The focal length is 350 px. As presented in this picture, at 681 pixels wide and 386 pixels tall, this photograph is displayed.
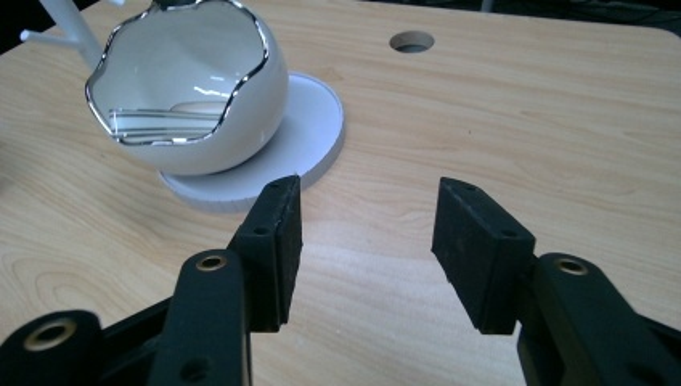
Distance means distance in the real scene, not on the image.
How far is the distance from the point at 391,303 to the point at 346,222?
0.065 metres

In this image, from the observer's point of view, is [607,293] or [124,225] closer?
[607,293]

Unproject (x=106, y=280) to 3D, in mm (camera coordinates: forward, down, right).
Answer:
(243, 62, -163)

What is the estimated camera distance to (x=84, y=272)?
0.249 metres

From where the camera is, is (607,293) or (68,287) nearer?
(607,293)

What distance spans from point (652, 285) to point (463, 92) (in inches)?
8.07

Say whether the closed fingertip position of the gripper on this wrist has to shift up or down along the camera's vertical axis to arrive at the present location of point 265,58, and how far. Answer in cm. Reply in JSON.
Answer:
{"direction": "up", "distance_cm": 9.3}

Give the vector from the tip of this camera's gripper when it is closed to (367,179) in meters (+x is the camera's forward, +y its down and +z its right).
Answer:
(0.160, -0.017, 0.012)

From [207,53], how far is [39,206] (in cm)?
19.5

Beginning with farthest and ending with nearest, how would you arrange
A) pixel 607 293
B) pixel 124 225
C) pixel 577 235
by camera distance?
pixel 124 225 > pixel 577 235 > pixel 607 293

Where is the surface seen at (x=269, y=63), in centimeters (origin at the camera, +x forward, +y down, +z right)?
(22.6, -8.4, -4.6)

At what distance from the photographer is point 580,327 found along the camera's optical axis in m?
0.054

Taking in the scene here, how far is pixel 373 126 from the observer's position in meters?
0.311

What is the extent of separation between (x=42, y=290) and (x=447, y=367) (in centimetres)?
27.4

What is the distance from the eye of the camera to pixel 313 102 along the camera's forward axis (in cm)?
31.9

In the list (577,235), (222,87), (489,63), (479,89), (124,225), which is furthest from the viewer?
(489,63)

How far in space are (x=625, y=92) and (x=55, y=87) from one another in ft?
1.993

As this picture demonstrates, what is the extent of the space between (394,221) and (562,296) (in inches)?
7.31

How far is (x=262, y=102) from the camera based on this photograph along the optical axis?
230 mm

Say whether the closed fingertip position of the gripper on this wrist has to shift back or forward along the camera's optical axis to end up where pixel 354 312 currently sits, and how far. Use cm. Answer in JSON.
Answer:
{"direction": "forward", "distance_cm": 9.6}

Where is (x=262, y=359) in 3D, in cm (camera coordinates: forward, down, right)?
(19.8, 9.5, -4.4)

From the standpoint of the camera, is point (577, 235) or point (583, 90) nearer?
point (577, 235)

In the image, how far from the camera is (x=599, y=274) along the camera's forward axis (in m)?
0.065

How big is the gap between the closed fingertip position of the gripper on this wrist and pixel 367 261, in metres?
0.123

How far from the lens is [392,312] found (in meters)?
0.206

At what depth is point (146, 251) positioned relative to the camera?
0.254 m

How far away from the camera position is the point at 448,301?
0.207 m
